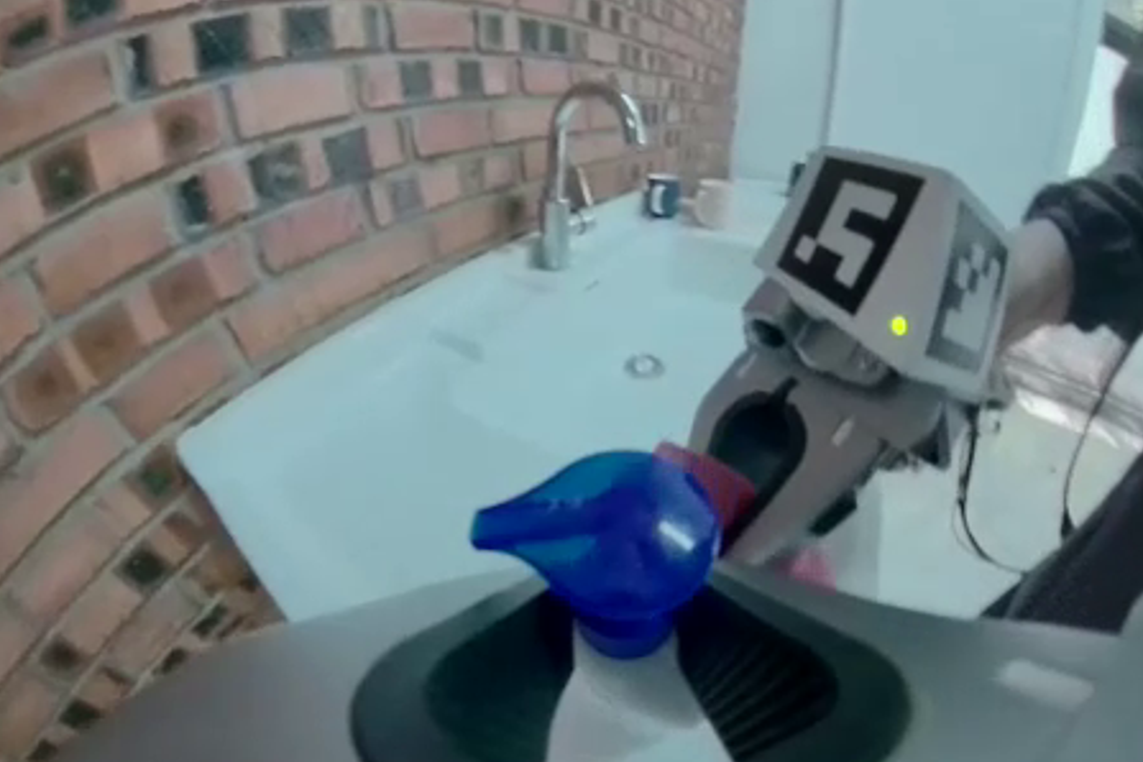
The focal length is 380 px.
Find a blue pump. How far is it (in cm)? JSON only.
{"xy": [620, 535], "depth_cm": 7.4}
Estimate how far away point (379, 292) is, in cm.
38.8
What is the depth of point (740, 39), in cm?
117.9
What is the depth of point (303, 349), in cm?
32.3
